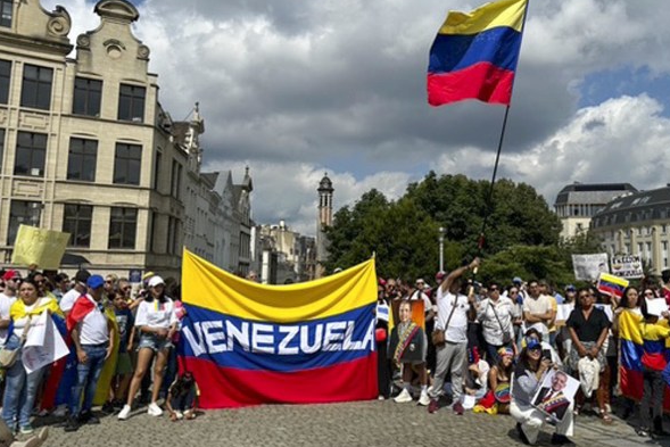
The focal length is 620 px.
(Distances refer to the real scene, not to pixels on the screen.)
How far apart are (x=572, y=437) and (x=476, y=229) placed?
4032cm

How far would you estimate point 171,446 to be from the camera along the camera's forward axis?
7.57 m

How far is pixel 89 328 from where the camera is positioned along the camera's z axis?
8678mm

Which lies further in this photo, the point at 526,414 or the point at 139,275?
the point at 139,275

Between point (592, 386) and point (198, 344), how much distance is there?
6.00 m

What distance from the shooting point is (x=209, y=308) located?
9975 mm

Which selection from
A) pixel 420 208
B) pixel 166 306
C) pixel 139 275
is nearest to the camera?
pixel 166 306

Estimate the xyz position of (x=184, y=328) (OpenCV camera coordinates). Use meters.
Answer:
(-2.30, 1.60, 9.76)

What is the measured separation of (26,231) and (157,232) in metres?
16.9

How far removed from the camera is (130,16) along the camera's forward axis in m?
35.0

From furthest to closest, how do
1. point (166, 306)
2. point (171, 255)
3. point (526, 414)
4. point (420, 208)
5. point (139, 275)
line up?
point (420, 208), point (171, 255), point (139, 275), point (166, 306), point (526, 414)

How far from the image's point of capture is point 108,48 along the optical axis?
1349 inches

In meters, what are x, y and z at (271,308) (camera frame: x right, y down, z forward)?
(-1.03, 1.39, 10.29)

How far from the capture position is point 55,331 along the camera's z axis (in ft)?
26.9

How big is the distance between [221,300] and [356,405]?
275 cm

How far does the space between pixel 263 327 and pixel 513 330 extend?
4.95 meters

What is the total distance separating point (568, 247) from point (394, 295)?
45810 mm

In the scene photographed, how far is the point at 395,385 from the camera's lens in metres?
12.5

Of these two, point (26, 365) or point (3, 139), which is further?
point (3, 139)

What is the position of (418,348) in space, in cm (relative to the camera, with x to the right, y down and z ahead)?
(138, 207, 1032)

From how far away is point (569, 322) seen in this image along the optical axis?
9.46m

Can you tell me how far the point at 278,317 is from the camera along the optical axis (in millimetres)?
10272

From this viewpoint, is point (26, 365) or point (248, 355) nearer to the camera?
point (26, 365)
